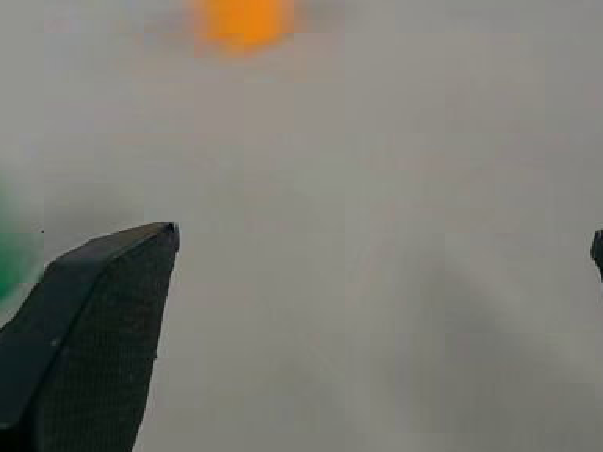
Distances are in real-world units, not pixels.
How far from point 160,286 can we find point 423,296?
0.275 ft

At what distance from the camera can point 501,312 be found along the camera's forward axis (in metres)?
0.15

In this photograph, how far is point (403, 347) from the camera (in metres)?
0.15

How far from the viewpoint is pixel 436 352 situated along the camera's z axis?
0.477 ft

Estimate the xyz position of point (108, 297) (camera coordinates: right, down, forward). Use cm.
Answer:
(-2.3, 0.8, 7.5)

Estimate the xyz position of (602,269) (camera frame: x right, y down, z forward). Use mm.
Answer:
(48, 7, 97)

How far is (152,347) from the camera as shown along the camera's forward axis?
9.1 centimetres

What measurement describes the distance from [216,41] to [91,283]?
0.792 ft

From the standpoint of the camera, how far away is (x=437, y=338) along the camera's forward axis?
14.9 centimetres

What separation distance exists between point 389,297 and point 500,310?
0.093 feet

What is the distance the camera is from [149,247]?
9.1cm

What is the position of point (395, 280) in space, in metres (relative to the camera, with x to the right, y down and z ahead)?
(0.025, 0.015, 0.166)

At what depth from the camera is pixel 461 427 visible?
0.13 meters

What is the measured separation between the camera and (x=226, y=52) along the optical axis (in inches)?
11.21

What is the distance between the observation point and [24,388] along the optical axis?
60 mm
